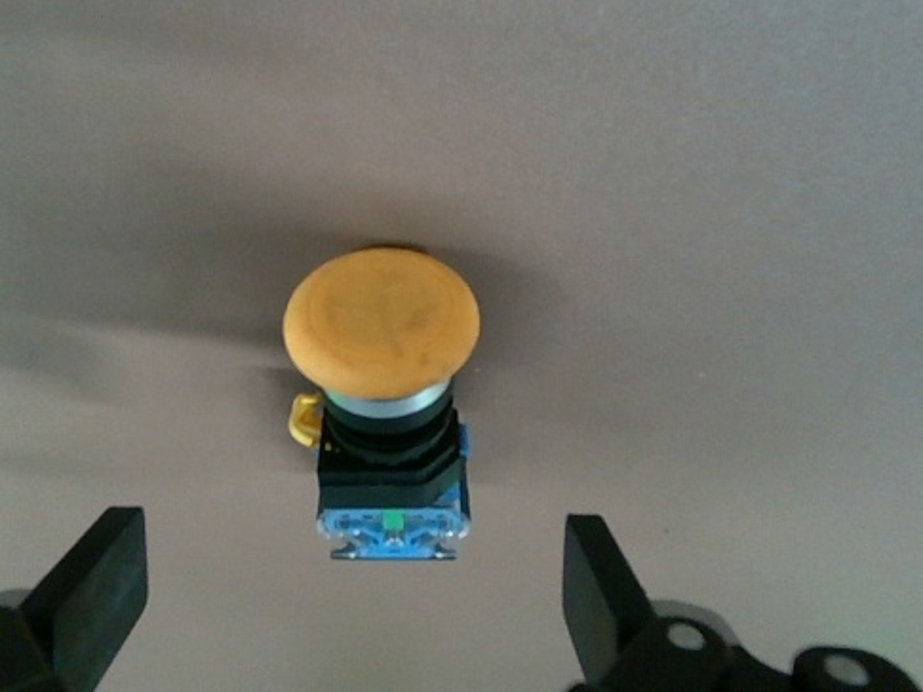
1. Sideways distance, fingertips to the button at <381, 364>? I need it in mm.
7 to the right
